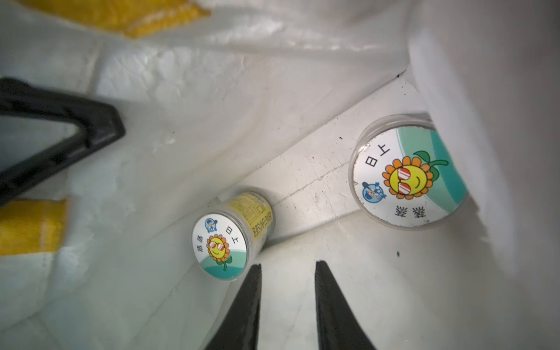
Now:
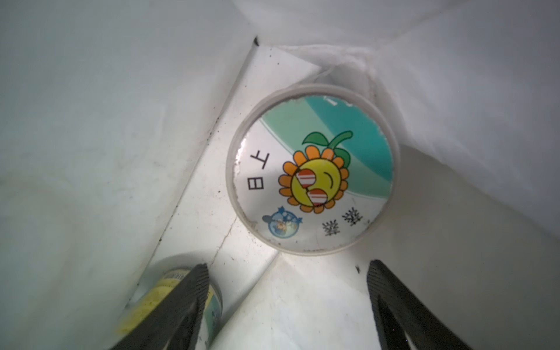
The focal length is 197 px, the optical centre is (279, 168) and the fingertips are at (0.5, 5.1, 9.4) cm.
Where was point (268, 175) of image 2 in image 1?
[381, 161]
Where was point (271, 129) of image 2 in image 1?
[399, 137]
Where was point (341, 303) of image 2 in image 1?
[375, 268]
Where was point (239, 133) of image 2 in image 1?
[378, 130]
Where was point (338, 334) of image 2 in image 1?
[366, 282]
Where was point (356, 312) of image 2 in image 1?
[385, 277]
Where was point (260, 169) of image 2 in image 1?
[379, 155]
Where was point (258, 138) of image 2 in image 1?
[389, 137]
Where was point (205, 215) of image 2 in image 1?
[294, 168]
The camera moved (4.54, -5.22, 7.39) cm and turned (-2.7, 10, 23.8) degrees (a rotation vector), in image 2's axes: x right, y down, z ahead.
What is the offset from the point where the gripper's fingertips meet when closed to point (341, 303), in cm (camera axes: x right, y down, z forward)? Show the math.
Match in image 1: (375, 268)
Lens distortion: small
Without the rotation = (375, 268) rotated by (2.7, -10, -23.8) degrees = (362, 214)
Disparity in y = 214 - 303 = -89 px
Pixels from centre = 214 - 168 = 46 px
Depth = (focal length · move down - pixels from centre · move ahead) / disparity = (197 · (-5.22) - 46 · 7.39) / (-89) = (-1028.34 - 339.94) / (-89) = -1368.28 / (-89) = 15.4 cm
Right of the camera ≈ 4.9 cm
Down from the camera ≈ 9.9 cm
Offset = (right, down, depth) - fingertips = (4.9, 9.9, 15.4) - (0.5, 5.1, 9.4) = (4.4, 4.8, 6.0) cm
Would closing now pinch that exact spot? no
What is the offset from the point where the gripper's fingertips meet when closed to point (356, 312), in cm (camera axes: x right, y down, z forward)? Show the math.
Match in image 1: (385, 277)
Lens distortion: small
Without the rotation = (385, 277) rotated by (2.7, -10, -23.8) degrees = (372, 217)
Disparity in y = 217 - 312 = -95 px
Pixels from centre = 217 - 168 = 49 px
Depth = (focal length · move down - pixels from centre · move ahead) / disparity = (197 · (-5.22) - 49 · 7.39) / (-95) = (-1028.34 - 362.11) / (-95) = -1390.45 / (-95) = 14.6 cm
Right of the camera ≈ 5.7 cm
Down from the camera ≈ 10.0 cm
Offset = (right, down, depth) - fingertips = (5.7, 10.0, 14.6) - (0.5, 5.1, 9.4) = (5.2, 4.9, 5.2) cm
Would closing now pinch that exact spot? no
